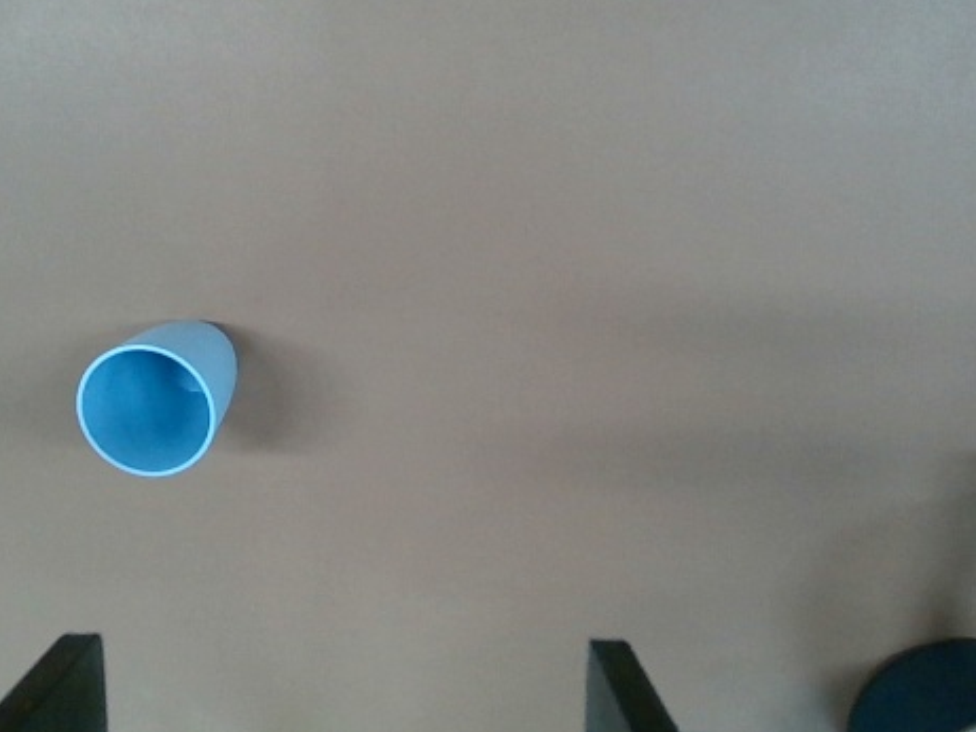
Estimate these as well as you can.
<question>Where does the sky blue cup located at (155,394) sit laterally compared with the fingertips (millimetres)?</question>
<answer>left by 148 millimetres</answer>
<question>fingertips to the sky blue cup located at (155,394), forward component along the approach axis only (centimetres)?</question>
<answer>36.8 centimetres</answer>
